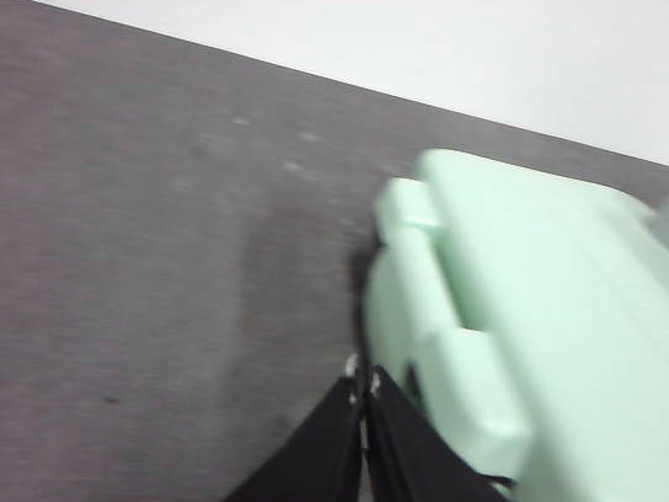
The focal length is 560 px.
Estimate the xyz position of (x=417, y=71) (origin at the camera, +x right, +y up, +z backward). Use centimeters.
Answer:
(10.4, 22.4, -69.6)

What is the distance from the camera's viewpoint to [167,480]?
0.22m

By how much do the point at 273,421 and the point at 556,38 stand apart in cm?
63.1

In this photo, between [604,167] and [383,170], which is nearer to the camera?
[383,170]

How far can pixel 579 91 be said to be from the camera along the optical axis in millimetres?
732

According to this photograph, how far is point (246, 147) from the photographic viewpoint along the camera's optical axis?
1.547 feet

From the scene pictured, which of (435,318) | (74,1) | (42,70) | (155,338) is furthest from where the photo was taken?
(74,1)

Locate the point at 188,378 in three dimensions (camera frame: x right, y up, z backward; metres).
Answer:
(-0.066, -0.058, -0.260)

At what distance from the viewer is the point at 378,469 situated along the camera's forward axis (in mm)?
102

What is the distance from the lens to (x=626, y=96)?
0.74 metres

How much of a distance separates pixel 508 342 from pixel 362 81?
1.800ft

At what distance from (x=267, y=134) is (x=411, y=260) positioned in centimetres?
28.1

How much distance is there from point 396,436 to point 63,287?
0.24 m

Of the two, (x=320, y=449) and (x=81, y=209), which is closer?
(x=320, y=449)

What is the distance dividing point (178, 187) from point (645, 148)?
699mm

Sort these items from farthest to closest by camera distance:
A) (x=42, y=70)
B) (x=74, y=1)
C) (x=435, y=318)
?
(x=74, y=1)
(x=42, y=70)
(x=435, y=318)

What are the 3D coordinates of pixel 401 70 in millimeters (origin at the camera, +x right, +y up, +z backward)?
(84, 225, -693)

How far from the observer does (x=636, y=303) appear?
0.814ft

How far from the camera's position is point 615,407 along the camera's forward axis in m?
0.19

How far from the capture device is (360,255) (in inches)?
15.12

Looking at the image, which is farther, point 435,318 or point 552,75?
point 552,75

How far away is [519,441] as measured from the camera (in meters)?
0.18

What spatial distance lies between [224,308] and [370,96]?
448 millimetres
